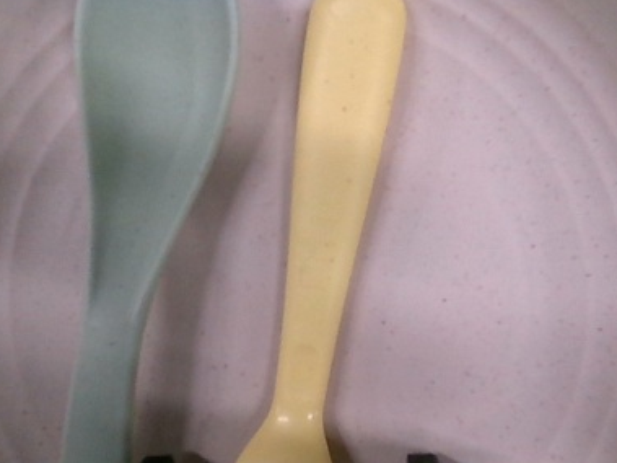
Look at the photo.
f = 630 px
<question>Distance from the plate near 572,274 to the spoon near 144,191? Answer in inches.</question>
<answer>Just about 4.0 inches.</answer>
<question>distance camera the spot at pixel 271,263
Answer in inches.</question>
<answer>The depth is 6.0 inches.</answer>
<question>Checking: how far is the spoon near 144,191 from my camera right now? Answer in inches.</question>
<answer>Its depth is about 5.5 inches.</answer>
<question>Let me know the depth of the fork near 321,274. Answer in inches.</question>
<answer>I'd say 5.7 inches.</answer>
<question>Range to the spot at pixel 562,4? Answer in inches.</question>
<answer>I'd say 5.3 inches.</answer>
